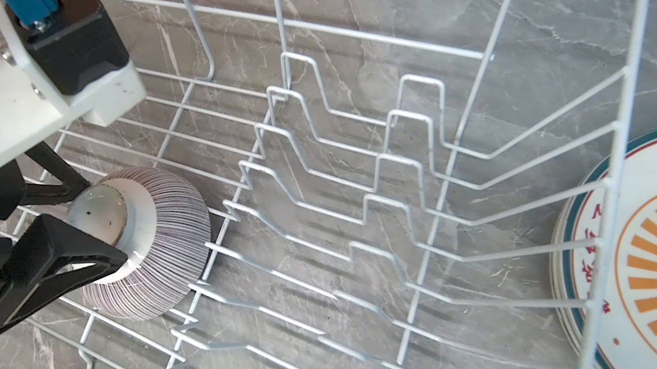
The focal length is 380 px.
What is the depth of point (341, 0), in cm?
35.8
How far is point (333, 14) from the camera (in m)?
0.355
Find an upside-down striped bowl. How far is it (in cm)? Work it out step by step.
Pixel: (160, 245)
Endpoints: (126, 169), (160, 314)
Apparent size = sqrt((160 - 126)**2 + (314 - 169)**2) = 149 px
True size ~ 10.1 cm
Distance from the camera = focal length * true size / apparent size = 380 * 10.1 / 149 = 25.8 cm
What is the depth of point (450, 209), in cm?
28.1
